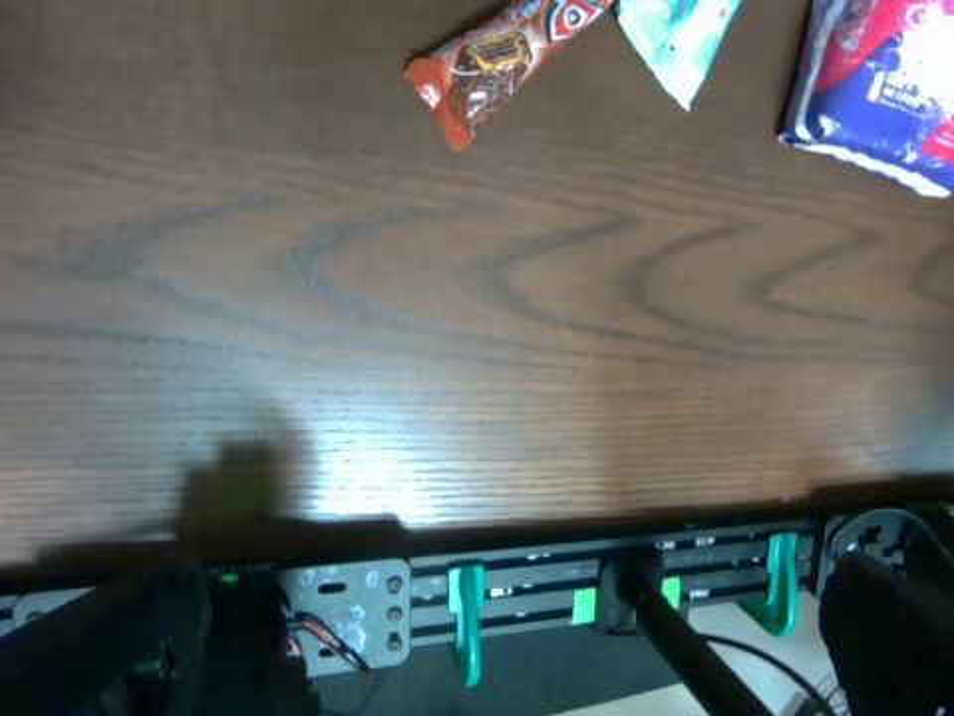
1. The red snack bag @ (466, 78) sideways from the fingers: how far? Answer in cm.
2.6 left
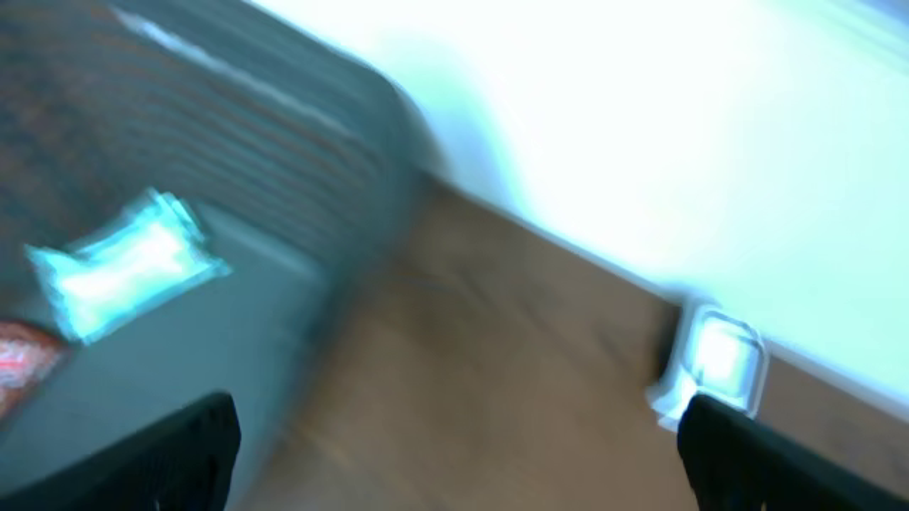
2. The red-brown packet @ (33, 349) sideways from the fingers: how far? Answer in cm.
34.8 left
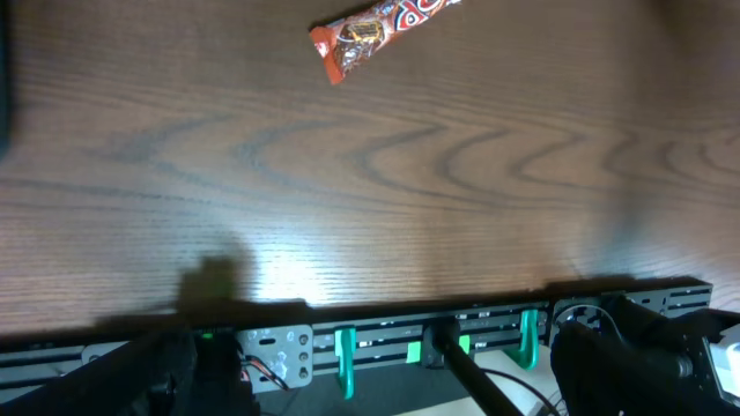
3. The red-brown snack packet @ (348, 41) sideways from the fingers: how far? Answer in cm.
2.3 left
